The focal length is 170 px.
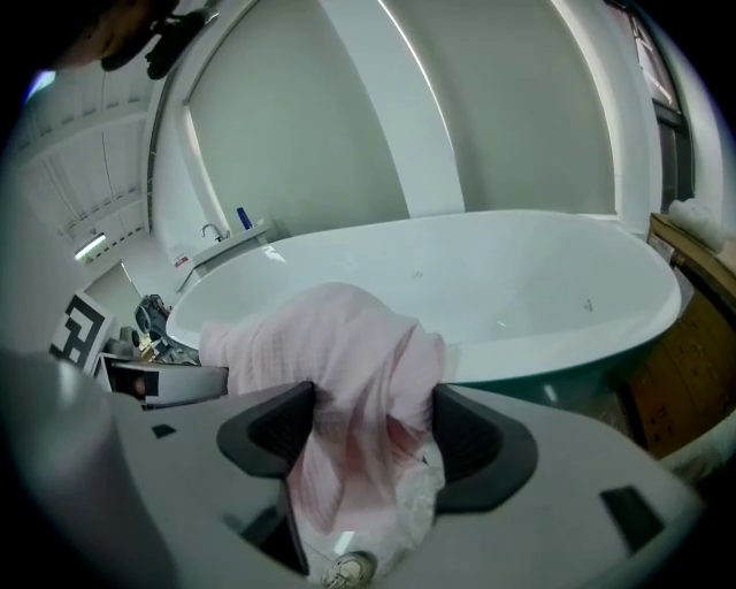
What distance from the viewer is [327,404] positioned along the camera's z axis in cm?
8.6

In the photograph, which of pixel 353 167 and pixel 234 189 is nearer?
pixel 353 167

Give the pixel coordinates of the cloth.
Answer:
[345,380]

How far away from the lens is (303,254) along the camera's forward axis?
0.791m

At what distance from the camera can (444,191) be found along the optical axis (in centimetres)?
52.7

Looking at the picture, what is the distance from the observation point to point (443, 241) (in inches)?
22.72

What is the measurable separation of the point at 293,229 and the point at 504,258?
1143 mm

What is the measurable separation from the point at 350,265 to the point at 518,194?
78.0 cm

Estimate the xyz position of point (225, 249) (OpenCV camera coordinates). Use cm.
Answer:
(-72.7, -25.5, 69.7)

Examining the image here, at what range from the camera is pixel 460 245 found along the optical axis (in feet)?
1.830

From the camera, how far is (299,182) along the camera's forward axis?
2.709 ft

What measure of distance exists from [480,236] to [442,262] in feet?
0.533

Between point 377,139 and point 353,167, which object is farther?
point 353,167

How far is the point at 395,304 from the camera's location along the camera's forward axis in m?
0.720

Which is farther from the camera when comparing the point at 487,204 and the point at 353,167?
the point at 353,167

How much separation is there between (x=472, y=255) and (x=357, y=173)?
0.630 m

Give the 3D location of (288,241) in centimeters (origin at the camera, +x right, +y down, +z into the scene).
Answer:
(-41.6, -29.3, 78.6)

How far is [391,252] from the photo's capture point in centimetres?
67.0
